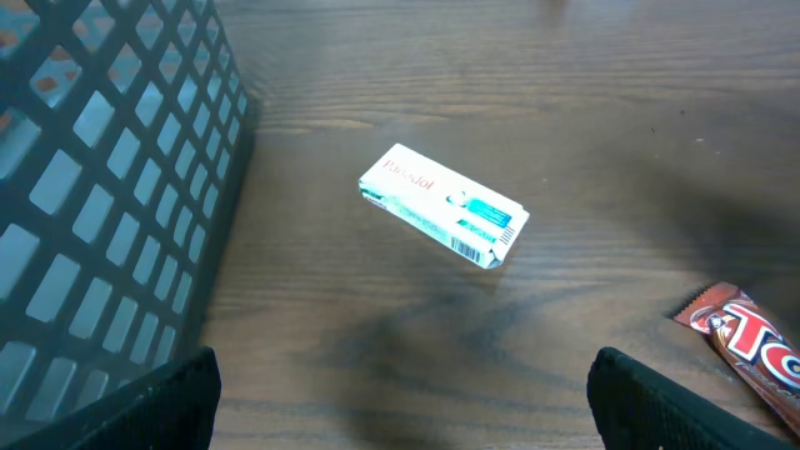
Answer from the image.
the Panadol box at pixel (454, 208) horizontal offset from tool tip: 1.5 in to the right
the Panadol box depth value: 12.1 in
